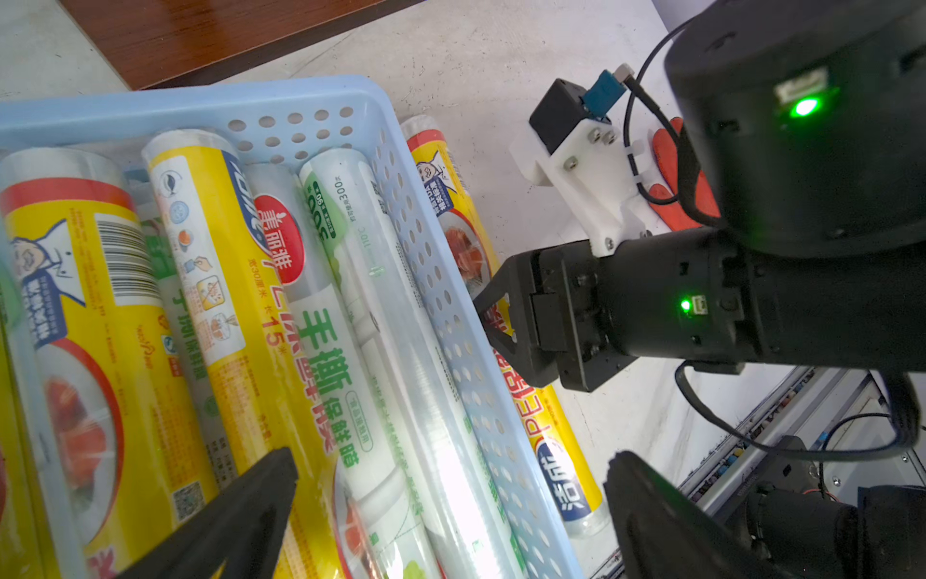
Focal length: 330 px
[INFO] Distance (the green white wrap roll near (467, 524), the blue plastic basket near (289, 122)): 9 inches
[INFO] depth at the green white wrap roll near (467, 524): 7 inches
